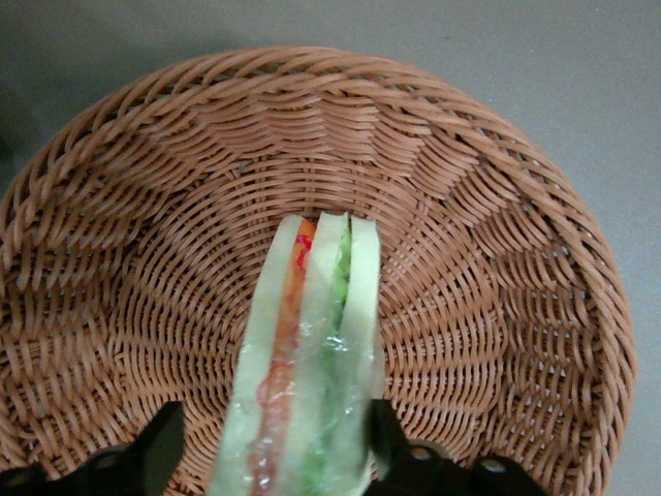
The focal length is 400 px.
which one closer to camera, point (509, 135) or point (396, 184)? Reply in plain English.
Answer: Point (509, 135), it seems.
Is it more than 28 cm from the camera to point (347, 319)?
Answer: No
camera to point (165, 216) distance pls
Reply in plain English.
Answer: The camera is 20.7 cm from point (165, 216).
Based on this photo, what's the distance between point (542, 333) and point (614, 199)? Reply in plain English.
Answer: 8.2 cm
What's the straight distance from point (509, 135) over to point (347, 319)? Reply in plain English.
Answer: Roughly 9.6 cm in a straight line.
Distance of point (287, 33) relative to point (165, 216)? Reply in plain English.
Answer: Looks like 11.1 cm.
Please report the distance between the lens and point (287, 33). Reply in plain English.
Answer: That's 19.9 cm.
